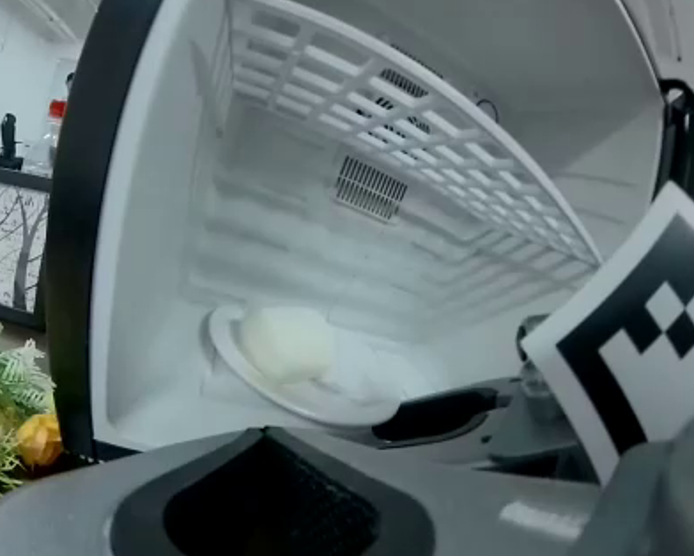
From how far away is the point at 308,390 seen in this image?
182 mm

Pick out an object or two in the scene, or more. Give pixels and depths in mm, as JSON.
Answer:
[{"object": "plate", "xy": [238, 372], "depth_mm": 163}, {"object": "food", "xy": [287, 346], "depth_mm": 181}]

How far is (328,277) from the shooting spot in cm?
33.5

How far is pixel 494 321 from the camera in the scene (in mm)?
329

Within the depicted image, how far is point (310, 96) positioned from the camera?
168 mm

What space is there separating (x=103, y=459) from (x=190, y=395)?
0.220 feet

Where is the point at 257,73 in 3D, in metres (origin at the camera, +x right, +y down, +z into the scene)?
(-0.049, -0.135, 0.145)

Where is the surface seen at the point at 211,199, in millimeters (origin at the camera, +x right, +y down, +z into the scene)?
(-137, -86, 250)

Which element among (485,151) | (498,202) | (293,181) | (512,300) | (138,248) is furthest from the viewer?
(512,300)

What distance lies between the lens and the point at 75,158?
5.2cm

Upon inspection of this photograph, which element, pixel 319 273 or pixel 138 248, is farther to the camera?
pixel 319 273

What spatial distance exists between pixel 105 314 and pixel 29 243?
23.0 centimetres

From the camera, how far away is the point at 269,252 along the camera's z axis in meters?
0.297

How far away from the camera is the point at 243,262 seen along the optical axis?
28.8 centimetres

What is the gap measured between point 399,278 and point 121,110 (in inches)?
13.82

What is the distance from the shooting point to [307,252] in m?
0.315

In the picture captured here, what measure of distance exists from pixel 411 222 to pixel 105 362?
34.8 cm

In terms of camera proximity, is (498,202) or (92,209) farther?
(498,202)
